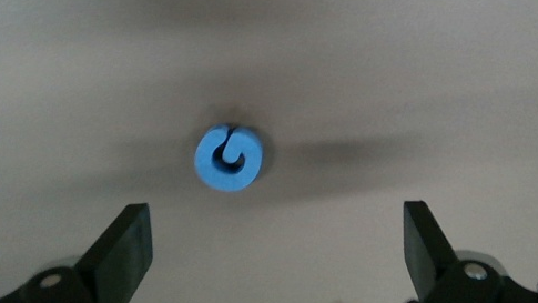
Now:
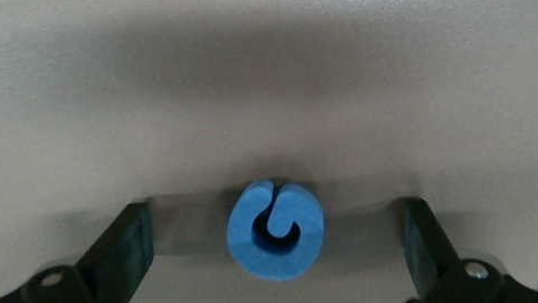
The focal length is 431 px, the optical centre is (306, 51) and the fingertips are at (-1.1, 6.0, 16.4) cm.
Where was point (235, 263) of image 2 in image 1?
[199, 179]
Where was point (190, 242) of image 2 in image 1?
[166, 164]
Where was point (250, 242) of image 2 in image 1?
[210, 165]
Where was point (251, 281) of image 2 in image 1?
[210, 192]
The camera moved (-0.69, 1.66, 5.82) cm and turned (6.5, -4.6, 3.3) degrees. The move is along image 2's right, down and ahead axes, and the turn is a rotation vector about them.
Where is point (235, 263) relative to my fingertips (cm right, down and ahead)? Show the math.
In image 1: (199, 179)
Lens distortion: small
Corrected for the turn = (199, 179) rotated by (-6.5, 4.6, -3.3) degrees = (241, 237)
Shift in y = 237 - 263 = -26 px
Pixels from centre = 237 - 51 = 186 px
Depth = (focal length * move down - pixels from centre * move ahead) / shift = (431 * 1.66 - 186 * 5.82) / (-26) = (715.46 - 1082.52) / (-26) = -367.06 / (-26) = 14.1 cm
Right of the camera = (x - centre x) * depth / focal length = (235 - 306) * 14.1 / 431 = -2.3 cm
Down from the camera = (y - centre y) * depth / focal length = (263 - 51) * 14.1 / 431 = 6.9 cm
From the fingertips = (right, down, depth) - fingertips = (-2.3, 6.9, 14.1) - (-1.1, 6.0, 16.4) = (-1.2, 0.9, -2.3) cm
Between the fingers? yes
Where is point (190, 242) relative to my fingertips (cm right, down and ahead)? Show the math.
In image 1: (166, 164)
Lens distortion: small
Corrected for the turn = (166, 164) rotated by (-6.5, 4.6, -3.3) degrees = (207, 222)
Shift in y = 222 - 242 = -20 px
Pixels from centre = 222 - 51 = 171 px
Depth = (focal length * move down - pixels from centre * move ahead) / shift = (431 * 1.66 - 171 * 5.82) / (-20) = (715.46 - 995.22) / (-20) = -279.76 / (-20) = 14.0 cm
Right of the camera = (x - centre x) * depth / focal length = (190 - 306) * 14.0 / 431 = -3.8 cm
Down from the camera = (y - centre y) * depth / focal length = (242 - 51) * 14.0 / 431 = 6.2 cm
From the fingertips = (right, down, depth) - fingertips = (-3.8, 6.2, 14.0) - (-1.1, 6.0, 16.4) = (-2.7, 0.2, -2.4) cm
Between the fingers? maybe
